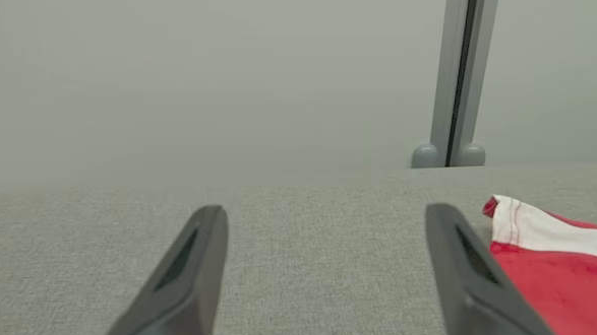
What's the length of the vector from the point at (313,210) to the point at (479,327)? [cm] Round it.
29 centimetres.

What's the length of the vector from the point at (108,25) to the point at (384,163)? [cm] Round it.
43 centimetres.

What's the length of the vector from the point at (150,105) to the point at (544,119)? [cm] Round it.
58 centimetres.

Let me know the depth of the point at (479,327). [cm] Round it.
7 centimetres.

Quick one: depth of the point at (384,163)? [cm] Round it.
76 centimetres.

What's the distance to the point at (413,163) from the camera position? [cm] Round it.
76 centimetres.

